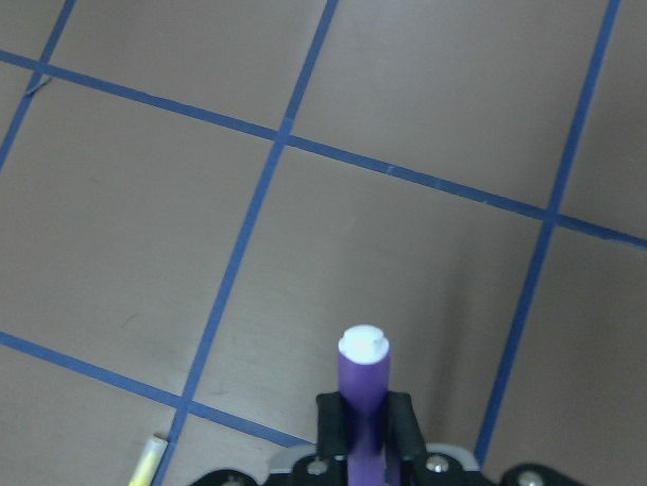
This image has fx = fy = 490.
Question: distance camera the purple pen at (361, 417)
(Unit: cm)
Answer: Estimated at 14.4 centimeters.

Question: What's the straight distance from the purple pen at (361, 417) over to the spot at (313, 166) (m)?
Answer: approx 0.311 meters

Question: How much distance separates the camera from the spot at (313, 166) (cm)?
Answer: I'd say 43.1 centimeters.

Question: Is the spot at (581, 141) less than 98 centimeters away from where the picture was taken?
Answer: yes

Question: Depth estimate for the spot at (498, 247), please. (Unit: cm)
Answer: 41.1 centimeters.

